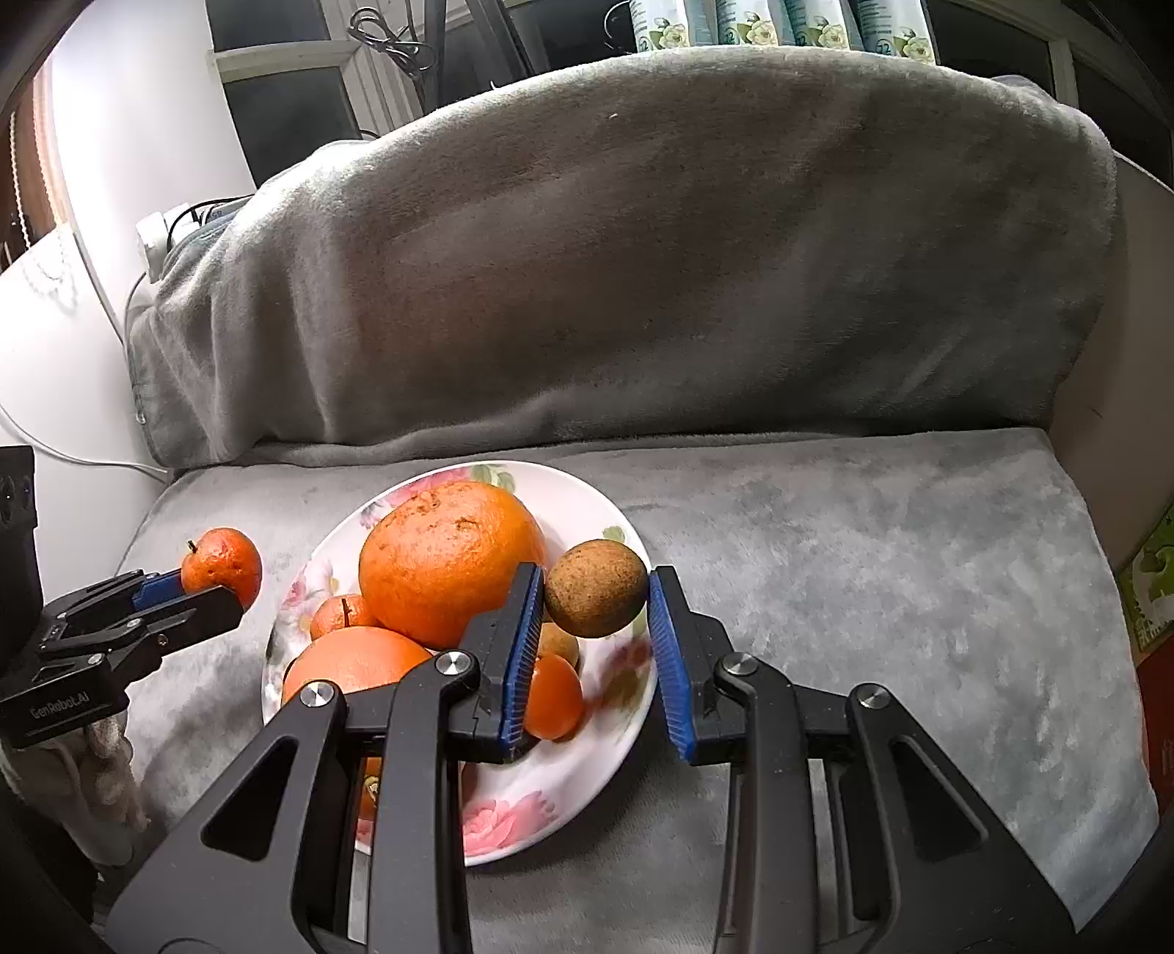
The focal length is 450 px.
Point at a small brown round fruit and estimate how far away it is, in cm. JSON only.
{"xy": [596, 588], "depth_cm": 11.2}
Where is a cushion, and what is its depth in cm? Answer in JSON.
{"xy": [939, 568], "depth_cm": 14.5}
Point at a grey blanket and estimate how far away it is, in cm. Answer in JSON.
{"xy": [727, 240], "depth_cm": 16.8}
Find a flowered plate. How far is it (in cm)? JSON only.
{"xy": [527, 800], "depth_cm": 10.9}
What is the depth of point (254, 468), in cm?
34.2
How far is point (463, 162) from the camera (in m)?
0.163
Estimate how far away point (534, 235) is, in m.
0.182
